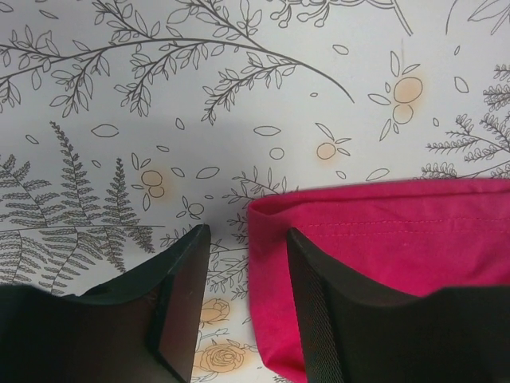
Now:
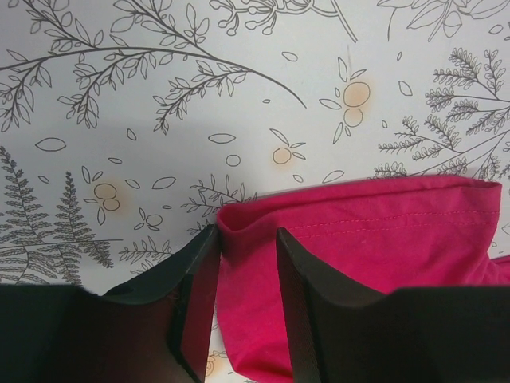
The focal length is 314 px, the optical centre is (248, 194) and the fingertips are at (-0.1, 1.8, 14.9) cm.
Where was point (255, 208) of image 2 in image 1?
[292, 202]
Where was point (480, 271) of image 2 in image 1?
out of view
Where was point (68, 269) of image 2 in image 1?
[112, 251]
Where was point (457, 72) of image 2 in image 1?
out of view
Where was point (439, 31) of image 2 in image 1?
[504, 23]
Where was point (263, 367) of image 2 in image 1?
[293, 364]
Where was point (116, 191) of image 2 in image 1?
[162, 178]
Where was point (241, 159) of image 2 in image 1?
[284, 153]
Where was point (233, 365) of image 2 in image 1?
[264, 360]
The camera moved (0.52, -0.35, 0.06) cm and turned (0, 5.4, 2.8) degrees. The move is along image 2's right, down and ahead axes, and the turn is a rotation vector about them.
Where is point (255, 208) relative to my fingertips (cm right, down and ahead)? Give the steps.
Same point in image 1: (292, 202)
Lens distortion: small, but the shift is too small to rely on once the turn is undone
Depth by eye ≈ 14.9 cm
Right of the camera = (x - centre x) × depth / focal length = (255 - 248) × 14.9 / 314 = 0.3 cm
Down from the camera = (y - centre y) × depth / focal length = (208 - 194) × 14.9 / 314 = 0.7 cm
Offset = (right, down, depth) - fingertips = (0.3, 0.7, 14.9) - (-0.1, 1.8, 14.9) = (0.4, -1.1, 0.0) cm
Would the fingertips close on that exact spot? maybe
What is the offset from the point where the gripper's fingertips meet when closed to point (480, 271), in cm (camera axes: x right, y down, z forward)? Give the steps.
Same point in image 1: out of view, so can't triangulate
Depth by eye ≈ 19.7 cm
Right of the camera ≈ 14.8 cm
Down from the camera ≈ 4.9 cm
Offset = (right, down, depth) - fingertips = (14.8, 4.9, 19.7) - (-0.1, 1.8, 14.9) = (14.9, 3.1, 4.8) cm
Would the fingertips close on that exact spot? no
